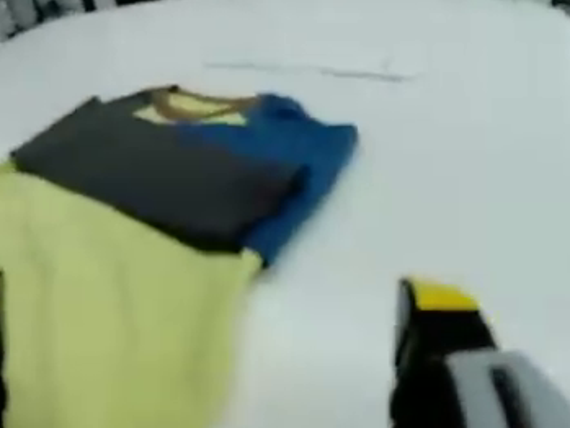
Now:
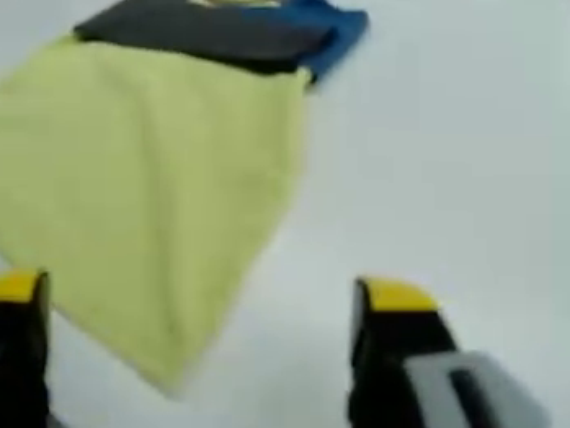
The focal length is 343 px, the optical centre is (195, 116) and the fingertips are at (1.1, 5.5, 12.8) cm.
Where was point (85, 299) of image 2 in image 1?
out of view
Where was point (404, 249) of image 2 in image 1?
out of view
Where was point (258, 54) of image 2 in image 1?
[197, 221]
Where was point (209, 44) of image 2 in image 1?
[142, 199]
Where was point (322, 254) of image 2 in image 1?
out of view
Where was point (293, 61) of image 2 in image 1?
[241, 234]
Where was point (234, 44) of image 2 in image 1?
[170, 202]
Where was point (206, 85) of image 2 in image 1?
[134, 263]
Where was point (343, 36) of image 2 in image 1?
[318, 175]
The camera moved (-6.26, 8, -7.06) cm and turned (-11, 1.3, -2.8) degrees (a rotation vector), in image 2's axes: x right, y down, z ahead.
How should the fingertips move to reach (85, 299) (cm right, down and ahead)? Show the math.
In image 1: out of view, so can't triangulate
Estimated depth ≈ 15.5 cm
Right of the camera ≈ -5.7 cm
Down from the camera ≈ 9.6 cm
Offset = (right, down, depth) - fingertips = (-5.7, 9.6, 15.5) - (1.1, 5.5, 12.8) = (-6.8, 4.1, 2.7) cm
Between the fingers? no
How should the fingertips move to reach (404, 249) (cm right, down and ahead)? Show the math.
In image 1: out of view, so can't triangulate
Estimated depth ≈ 14.6 cm
Right of the camera ≈ 11.0 cm
Down from the camera ≈ 6.9 cm
Offset = (right, down, depth) - fingertips = (11.0, 6.9, 14.6) - (1.1, 5.5, 12.8) = (9.9, 1.4, 1.8) cm
Between the fingers? no
